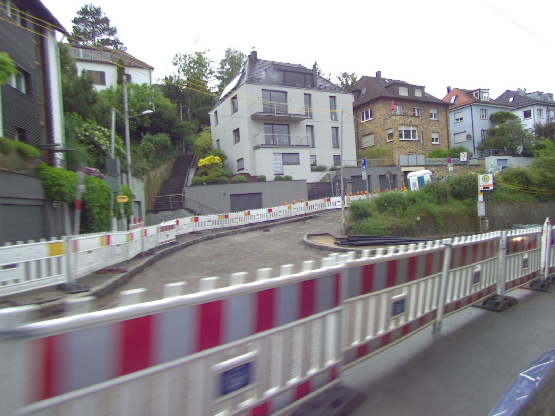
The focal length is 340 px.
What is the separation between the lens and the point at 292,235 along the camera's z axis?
19.8 metres

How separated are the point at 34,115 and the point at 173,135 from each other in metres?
24.5

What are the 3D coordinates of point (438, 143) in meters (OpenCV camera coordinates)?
(20.58, -7.97, 45.54)

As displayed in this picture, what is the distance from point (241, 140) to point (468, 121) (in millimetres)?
35785

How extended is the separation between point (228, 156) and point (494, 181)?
23318mm

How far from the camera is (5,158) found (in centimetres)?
811

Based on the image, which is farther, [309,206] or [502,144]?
[502,144]

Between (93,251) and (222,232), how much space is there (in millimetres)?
13606

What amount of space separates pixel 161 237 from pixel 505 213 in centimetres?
2232

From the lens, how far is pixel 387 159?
36814mm

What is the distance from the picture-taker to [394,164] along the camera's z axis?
35.4 m

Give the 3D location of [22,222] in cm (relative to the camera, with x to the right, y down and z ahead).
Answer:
(-670, 36, 861)

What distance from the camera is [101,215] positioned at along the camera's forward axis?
1331 cm

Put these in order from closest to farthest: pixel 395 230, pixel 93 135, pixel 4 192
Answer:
pixel 4 192 → pixel 395 230 → pixel 93 135

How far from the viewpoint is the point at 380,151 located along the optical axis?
122ft

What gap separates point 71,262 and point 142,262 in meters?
4.19

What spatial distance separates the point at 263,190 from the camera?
28.0 metres

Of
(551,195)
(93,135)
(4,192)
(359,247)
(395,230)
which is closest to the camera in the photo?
(4,192)

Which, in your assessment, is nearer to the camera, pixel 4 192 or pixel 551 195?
pixel 4 192

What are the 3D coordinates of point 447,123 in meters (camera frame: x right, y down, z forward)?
(22.05, -10.63, 46.45)

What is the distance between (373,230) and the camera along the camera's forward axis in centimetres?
1698

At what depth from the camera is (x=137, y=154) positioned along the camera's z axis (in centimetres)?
3001
